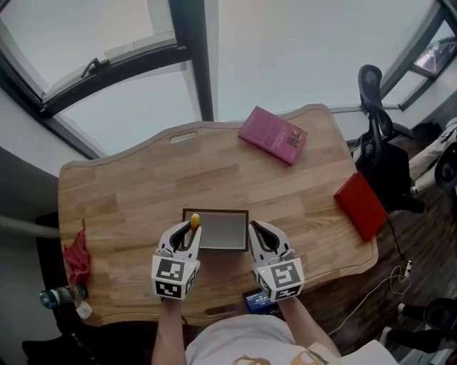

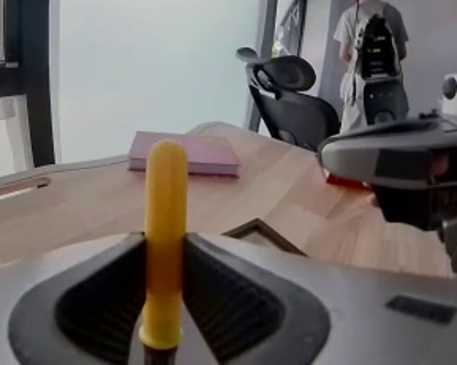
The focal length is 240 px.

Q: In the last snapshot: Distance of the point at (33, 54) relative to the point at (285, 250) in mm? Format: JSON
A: {"estimate_mm": 724}
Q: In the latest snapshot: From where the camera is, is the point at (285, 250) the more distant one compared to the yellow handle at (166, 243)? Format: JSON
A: {"estimate": true}
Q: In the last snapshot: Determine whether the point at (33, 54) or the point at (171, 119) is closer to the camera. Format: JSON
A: {"estimate": "point at (33, 54)"}
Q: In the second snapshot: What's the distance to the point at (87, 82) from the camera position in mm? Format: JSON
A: {"estimate_mm": 716}
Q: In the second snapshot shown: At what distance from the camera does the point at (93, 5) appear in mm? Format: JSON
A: {"estimate_mm": 584}
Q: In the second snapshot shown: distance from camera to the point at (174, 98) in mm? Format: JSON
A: {"estimate_mm": 1165}
